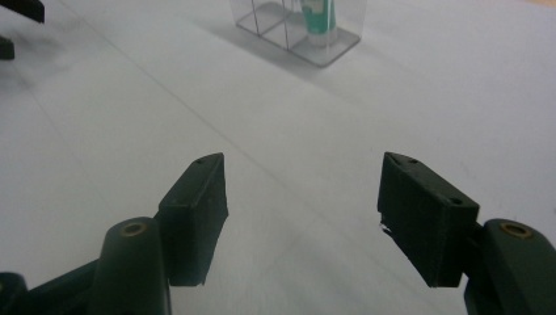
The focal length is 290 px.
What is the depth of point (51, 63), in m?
0.30
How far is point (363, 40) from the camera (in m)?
0.27
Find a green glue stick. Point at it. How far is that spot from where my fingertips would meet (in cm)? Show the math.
Where the fingertips would meet: pixel (300, 173), depth ~ 11.2 cm
Green glue stick: pixel (323, 22), depth ~ 22.3 cm
Ahead = object depth - fingertip depth = 22.3 - 11.2 = 11.1 cm
Right of the fingertips ~ 2.7 cm
Down from the fingertips ~ -11.2 cm
Straight-line distance = sqrt(ahead**2 + right**2 + down**2) = sqrt(11.1**2 + 2.7**2 + (-11.2)**2) = 16.0 cm
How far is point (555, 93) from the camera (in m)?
0.20
